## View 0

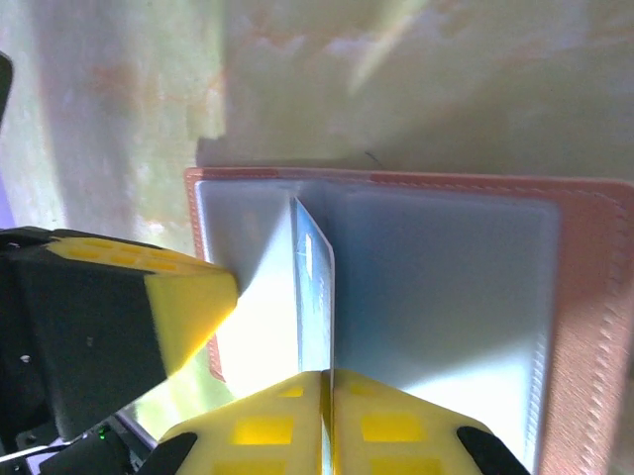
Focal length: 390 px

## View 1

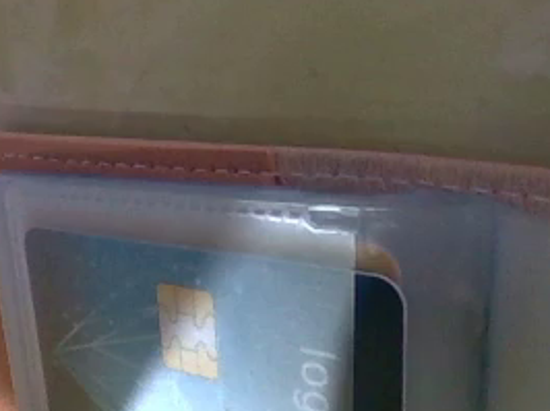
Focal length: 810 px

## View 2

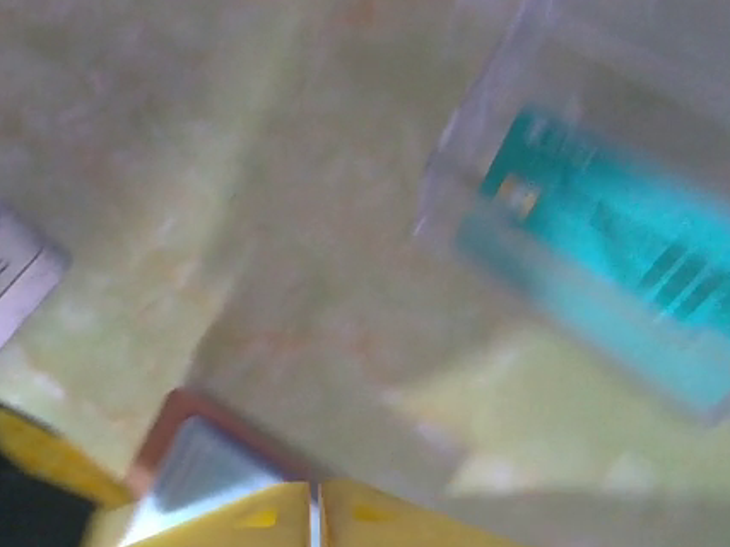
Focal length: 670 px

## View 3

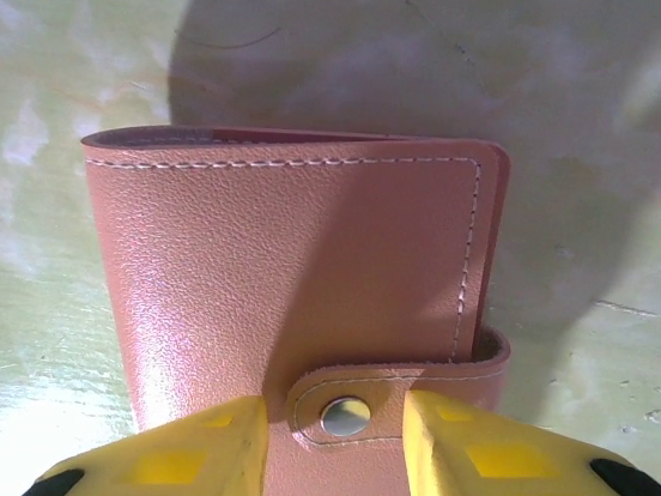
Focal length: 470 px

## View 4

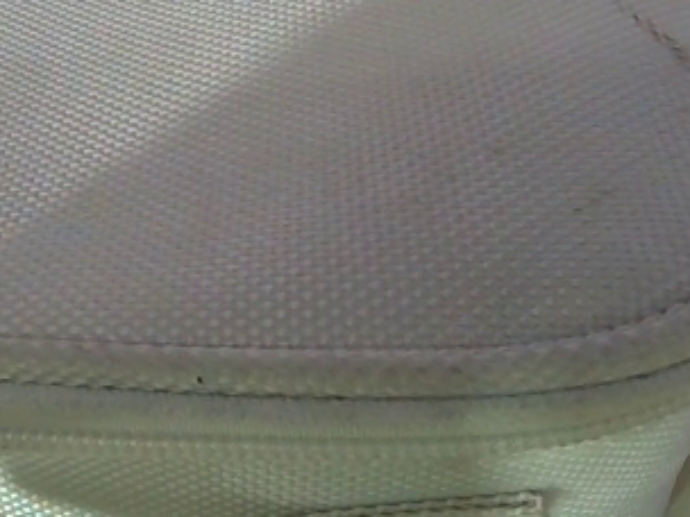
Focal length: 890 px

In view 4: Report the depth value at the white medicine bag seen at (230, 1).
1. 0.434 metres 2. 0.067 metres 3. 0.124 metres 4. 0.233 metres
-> 3
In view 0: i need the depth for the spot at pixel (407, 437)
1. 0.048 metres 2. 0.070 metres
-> 2
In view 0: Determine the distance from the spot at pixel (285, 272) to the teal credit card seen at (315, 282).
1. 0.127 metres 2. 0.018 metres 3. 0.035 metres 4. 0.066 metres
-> 2
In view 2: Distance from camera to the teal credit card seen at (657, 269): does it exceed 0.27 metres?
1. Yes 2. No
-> 2
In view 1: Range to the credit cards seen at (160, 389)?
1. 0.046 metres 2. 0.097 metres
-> 2
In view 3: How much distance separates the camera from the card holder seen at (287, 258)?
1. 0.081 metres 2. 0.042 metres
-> 1
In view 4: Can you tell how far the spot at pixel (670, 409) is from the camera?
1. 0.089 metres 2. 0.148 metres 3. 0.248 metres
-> 1
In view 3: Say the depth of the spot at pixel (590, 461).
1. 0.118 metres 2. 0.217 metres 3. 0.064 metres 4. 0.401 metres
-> 3
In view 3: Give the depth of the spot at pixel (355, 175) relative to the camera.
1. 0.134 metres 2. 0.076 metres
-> 2
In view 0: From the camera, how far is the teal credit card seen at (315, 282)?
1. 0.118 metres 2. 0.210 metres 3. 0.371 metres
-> 1
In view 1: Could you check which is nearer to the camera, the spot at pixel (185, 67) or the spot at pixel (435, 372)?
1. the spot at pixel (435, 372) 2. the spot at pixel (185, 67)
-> 1
